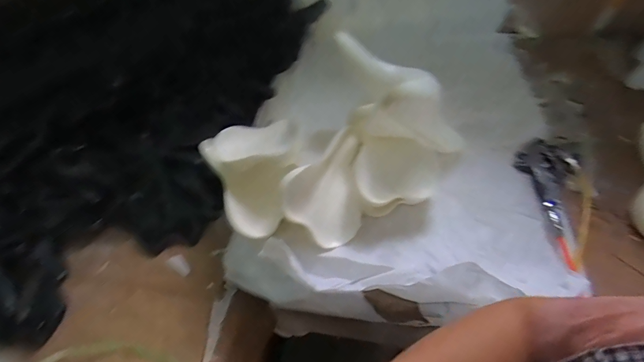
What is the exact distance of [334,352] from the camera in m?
1.187

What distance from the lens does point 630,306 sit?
0.804 ft

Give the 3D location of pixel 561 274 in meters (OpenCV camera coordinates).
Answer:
(0.407, 0.158, 0.587)

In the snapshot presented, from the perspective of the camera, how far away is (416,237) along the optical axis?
2.143 feet

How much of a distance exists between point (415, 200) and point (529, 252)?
0.218 m

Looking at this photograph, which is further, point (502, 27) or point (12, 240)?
point (502, 27)

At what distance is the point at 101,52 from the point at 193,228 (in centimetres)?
43.6

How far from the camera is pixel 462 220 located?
0.667 metres

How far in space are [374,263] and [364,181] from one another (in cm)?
15.3

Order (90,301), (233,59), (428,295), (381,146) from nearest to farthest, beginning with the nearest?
(428,295) < (381,146) < (90,301) < (233,59)

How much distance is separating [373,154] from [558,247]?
0.366 metres

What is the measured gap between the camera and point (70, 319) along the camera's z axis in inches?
27.75

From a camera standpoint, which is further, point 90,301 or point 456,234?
point 90,301

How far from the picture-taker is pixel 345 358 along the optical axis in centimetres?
118.2

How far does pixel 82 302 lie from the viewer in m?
0.724

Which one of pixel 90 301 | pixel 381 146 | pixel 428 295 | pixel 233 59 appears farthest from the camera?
pixel 233 59

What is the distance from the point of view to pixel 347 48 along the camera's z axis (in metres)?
0.708

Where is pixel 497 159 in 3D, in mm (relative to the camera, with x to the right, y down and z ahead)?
(369, -46, 727)

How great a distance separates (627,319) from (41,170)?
3.256ft

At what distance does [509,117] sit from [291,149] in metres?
0.517

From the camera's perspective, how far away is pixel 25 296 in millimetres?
698

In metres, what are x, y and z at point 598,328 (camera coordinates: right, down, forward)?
(0.198, 0.106, 0.247)

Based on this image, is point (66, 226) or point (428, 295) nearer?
point (428, 295)
